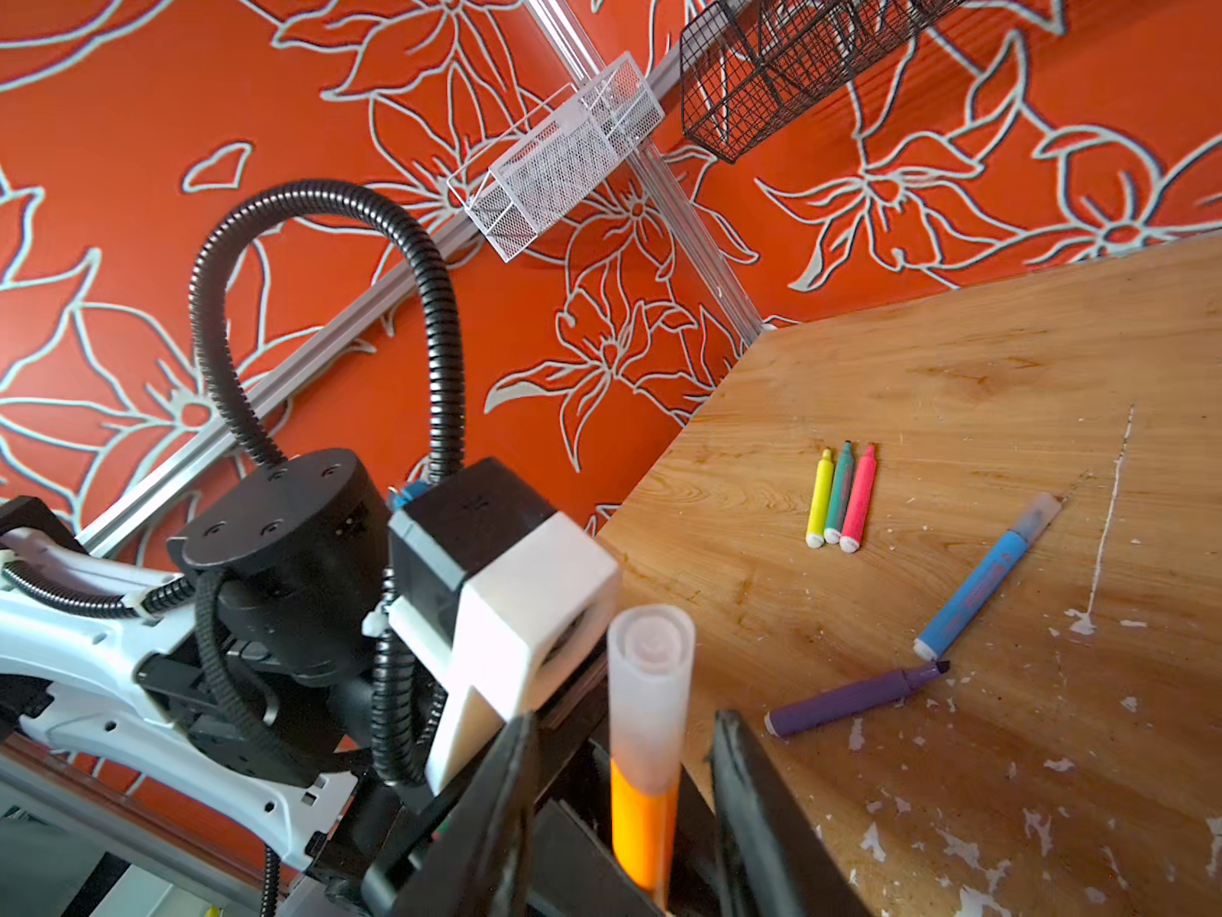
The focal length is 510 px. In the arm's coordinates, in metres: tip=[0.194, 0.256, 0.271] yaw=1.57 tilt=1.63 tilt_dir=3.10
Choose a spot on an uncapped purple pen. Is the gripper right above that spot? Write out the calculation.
Uncapped purple pen: at (854, 701)
Spot straight below the gripper: (654, 770)
Error right in the image ≈ 0.001 m
Error up in the image ≈ 0.177 m
Image right, in the arm's axes = (cos(yaw), sin(yaw)) = (cos(1.57), sin(1.57)) = (0.001, 1.000)
Image up, in the arm's axes = (-sin(yaw), cos(yaw)) = (-1.000, 0.001)
Move = error right × image right + error up × image up = 0.001 × (0.001, 1.000) + 0.177 × (-1.000, 0.001) = (-0.177, 0.001) m
Goal = tip + move = (0.194, 0.256) + (-0.177, 0.001) = (0.017, 0.257) m
Length of the move = √((-0.177)² + 0.001²) = 0.177 m
Lined up (within 0.02 m)? 0.177 ≥ 0.02, so no
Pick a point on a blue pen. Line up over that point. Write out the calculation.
Blue pen: at (980, 582)
Spot straight below the gripper: (654, 770)
Error right in the image ≈ 0.106 m
Error up in the image ≈ 0.201 m
Image right, in the arm's axes = (cos(yaw), sin(yaw)) = (cos(1.57), sin(1.57)) = (0.001, 1.000)
Image up, in the arm's axes = (-sin(yaw), cos(yaw)) = (-1.000, 0.001)
Move = error right × image right + error up × image up = 0.106 × (0.001, 1.000) + 0.201 × (-1.000, 0.001) = (-0.201, 0.106) m
Goal = tip + move = (0.194, 0.256) + (-0.201, 0.106) = (-0.007, 0.362) m
Length of the move = √((-0.201)² + 0.106²) = 0.227 m
Lined up before moving (within 0.02 m)? 0.227 ≥ 0.02, so no
